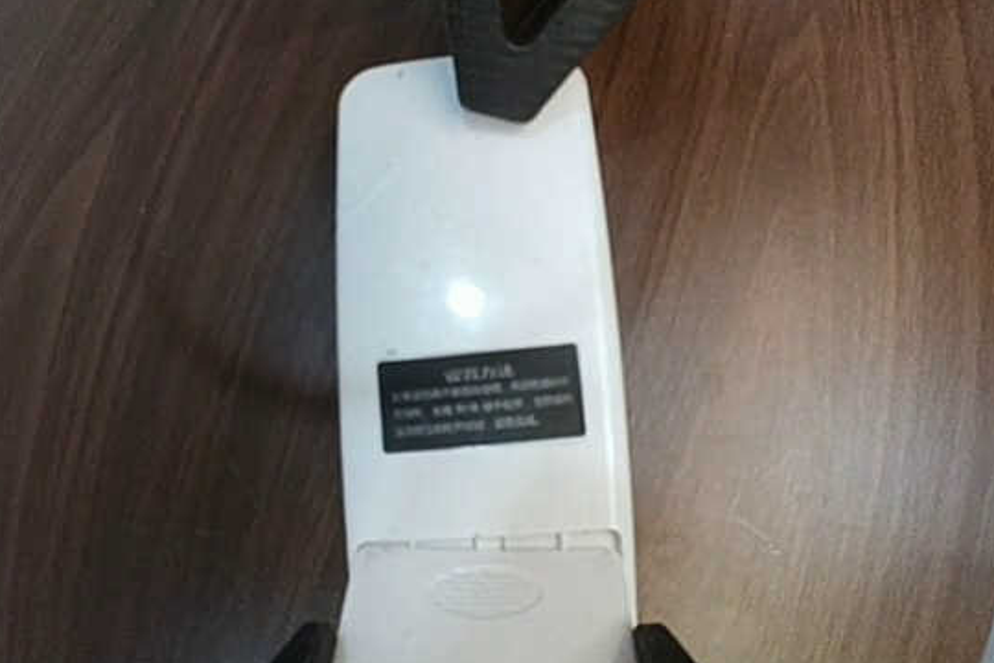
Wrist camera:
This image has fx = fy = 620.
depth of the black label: 110 millimetres.
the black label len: 36 millimetres.
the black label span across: 16 millimetres.
